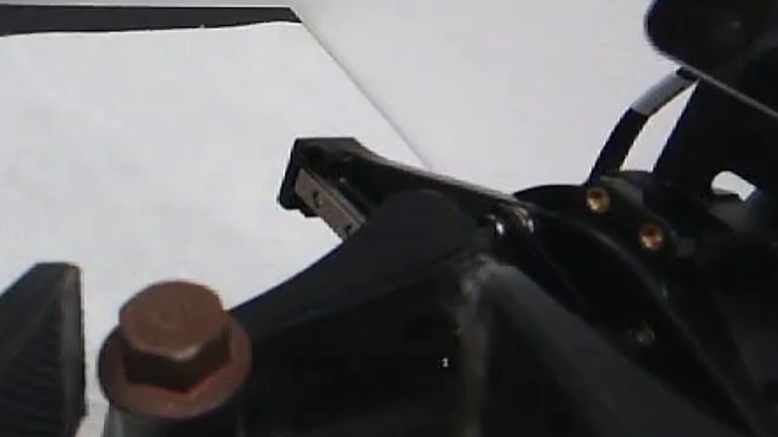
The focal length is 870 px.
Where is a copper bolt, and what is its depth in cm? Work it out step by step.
Pixel: (175, 360)
Edge pixels: (102, 350), (249, 350)
Apparent size = 249 - 102 = 147 px
Real size ≈ 2.0 cm
Depth = focal length · real size / apparent size = 870 · 2.0 / 147 = 11.8 cm
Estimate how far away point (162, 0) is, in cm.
110.3
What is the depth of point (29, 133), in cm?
60.1
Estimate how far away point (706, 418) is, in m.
0.08
